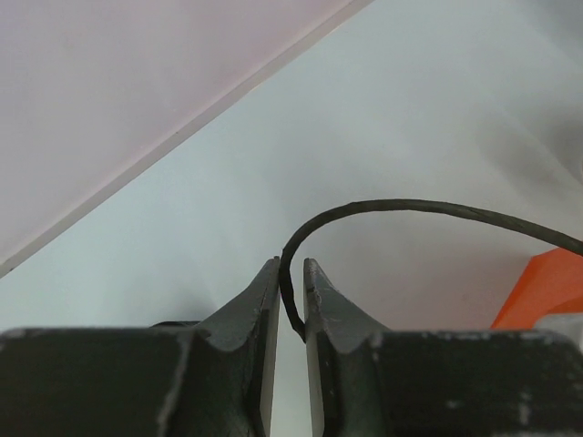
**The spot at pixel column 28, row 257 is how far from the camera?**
543 mm

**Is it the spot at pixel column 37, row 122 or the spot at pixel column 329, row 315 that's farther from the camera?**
the spot at pixel column 37, row 122

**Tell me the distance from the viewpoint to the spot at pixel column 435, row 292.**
369 mm

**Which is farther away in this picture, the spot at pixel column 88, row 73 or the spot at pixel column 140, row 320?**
the spot at pixel column 140, row 320

